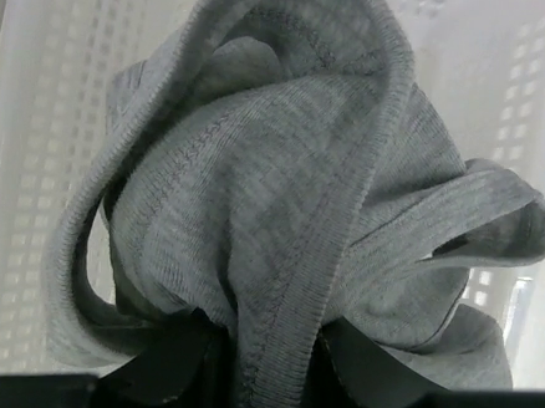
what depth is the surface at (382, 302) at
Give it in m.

About 0.129 m.

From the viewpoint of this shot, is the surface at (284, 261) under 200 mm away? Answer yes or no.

Yes.

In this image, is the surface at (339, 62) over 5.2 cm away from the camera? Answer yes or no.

Yes.

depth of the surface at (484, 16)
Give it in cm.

About 27.4 cm.

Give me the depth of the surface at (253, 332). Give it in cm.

About 9.9 cm.

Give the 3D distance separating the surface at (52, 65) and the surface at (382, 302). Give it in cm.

About 21.1 cm.

